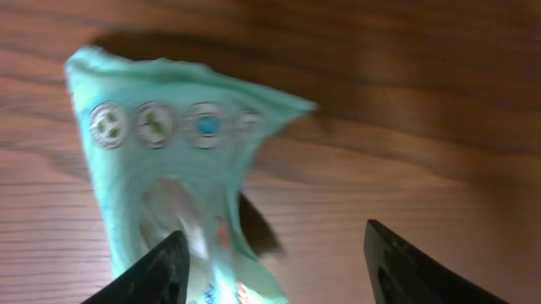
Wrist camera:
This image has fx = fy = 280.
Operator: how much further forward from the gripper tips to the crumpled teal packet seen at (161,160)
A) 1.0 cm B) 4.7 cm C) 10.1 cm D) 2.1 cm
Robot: D)
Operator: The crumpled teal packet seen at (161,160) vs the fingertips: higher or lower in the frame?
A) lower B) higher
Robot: B)
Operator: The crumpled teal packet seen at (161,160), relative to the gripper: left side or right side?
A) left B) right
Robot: A)
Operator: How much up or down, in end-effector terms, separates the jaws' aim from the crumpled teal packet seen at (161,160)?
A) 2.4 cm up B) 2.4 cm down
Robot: A)
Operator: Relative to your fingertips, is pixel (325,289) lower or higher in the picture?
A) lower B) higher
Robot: A)
